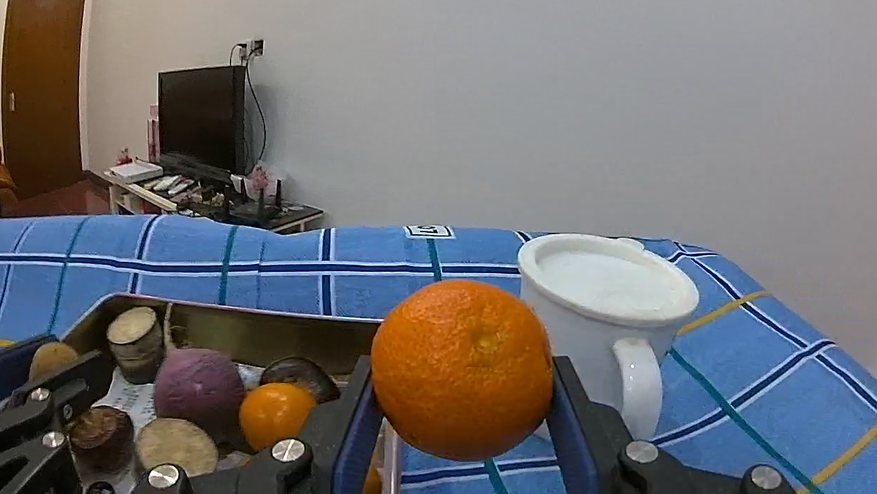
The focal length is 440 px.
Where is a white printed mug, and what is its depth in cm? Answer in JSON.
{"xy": [611, 303], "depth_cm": 19.2}
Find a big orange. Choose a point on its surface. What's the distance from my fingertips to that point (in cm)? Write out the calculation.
Where the fingertips would meet: at (465, 375), depth ≈ 12.9 cm
Big orange: at (462, 357), depth ≈ 9.6 cm
Ahead = object depth - fingertip depth = 9.6 - 12.9 = -3.3 cm
Right of the fingertips ≈ -0.1 cm
Down from the fingertips ≈ -1.4 cm
Straight-line distance = sqrt(ahead^2 + right^2 + down^2) = sqrt((-3.3)^2 + (-0.1)^2 + (-1.4)^2) = 3.6 cm
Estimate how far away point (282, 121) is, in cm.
156.2
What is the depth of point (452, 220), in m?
1.351
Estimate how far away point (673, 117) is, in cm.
96.9
